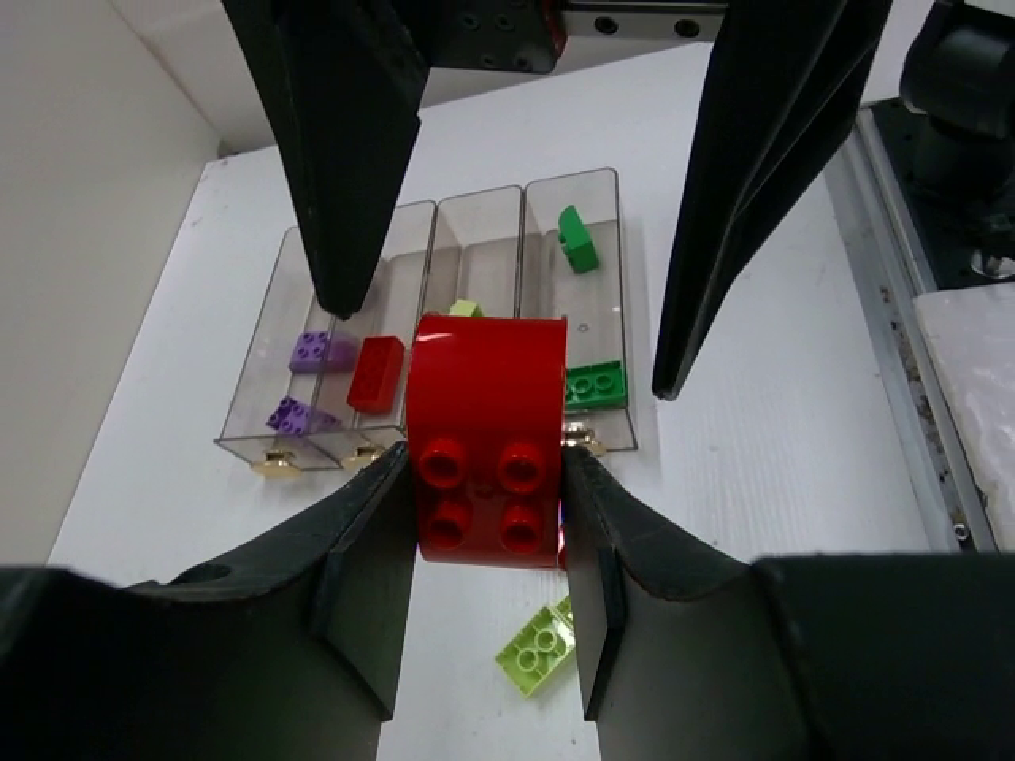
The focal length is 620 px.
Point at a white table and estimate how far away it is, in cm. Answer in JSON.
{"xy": [746, 444], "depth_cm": 42.3}
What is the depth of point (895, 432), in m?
0.399
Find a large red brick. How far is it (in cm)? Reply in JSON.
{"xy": [484, 428], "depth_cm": 12.8}
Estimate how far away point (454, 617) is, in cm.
42.4
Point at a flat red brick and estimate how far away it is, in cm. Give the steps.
Location: (376, 374)
Opposite edges: (366, 414), (388, 336)
Apparent span = √((388 − 366)² + (414 − 336)²) = 81 px
Actual span ≈ 6.9 cm
Depth = focal length × actual span / apparent span = 620 × 6.9 / 81 = 52.8 cm
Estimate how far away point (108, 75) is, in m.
0.673
